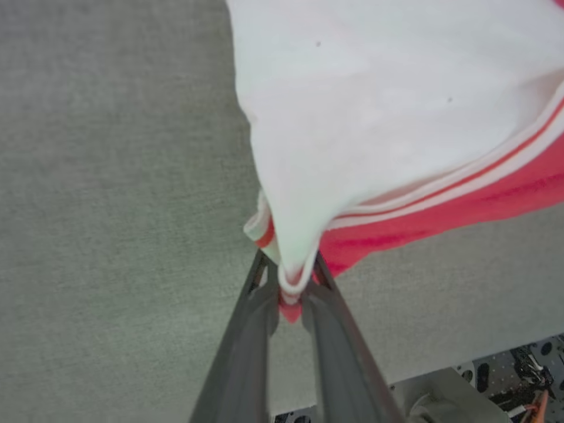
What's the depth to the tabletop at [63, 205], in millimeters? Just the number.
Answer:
126
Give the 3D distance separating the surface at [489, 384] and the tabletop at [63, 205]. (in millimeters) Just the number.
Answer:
726
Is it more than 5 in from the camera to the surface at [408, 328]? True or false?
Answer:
true
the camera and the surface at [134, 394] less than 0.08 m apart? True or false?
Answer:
false
